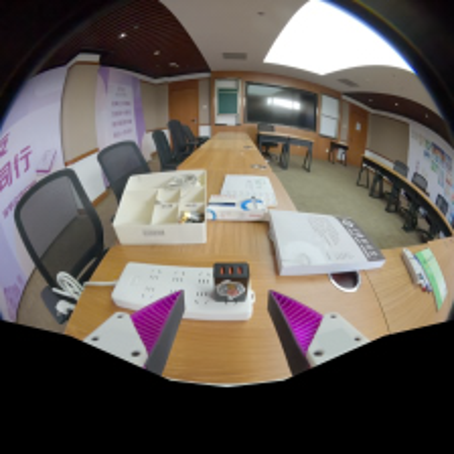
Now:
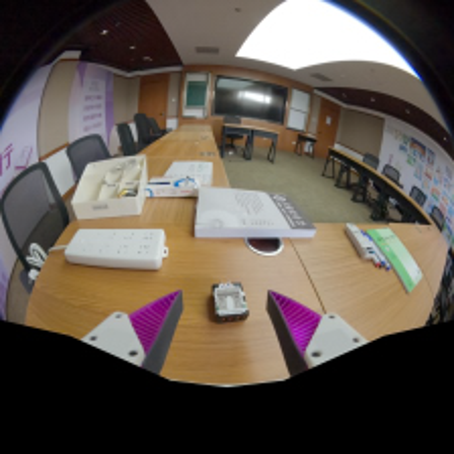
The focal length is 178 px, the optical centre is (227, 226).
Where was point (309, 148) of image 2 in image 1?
[341, 156]
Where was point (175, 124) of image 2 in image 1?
[208, 131]
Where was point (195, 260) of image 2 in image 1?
hidden
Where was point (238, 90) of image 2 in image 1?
[268, 96]
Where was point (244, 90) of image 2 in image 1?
[274, 96]
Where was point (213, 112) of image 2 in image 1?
[246, 119]
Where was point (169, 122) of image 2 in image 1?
[201, 129]
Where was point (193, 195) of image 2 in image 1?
[263, 219]
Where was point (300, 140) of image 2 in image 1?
[333, 148]
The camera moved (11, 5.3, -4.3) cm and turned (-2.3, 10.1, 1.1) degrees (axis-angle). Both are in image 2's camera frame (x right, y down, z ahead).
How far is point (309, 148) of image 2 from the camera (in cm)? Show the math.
Same point in image 1: (341, 156)
Lens distortion: too large to triangulate
Depth ≈ 545.6 cm
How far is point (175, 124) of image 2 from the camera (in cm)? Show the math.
Same point in image 1: (208, 131)
Lens distortion: too large to triangulate
Depth ≈ 453.5 cm
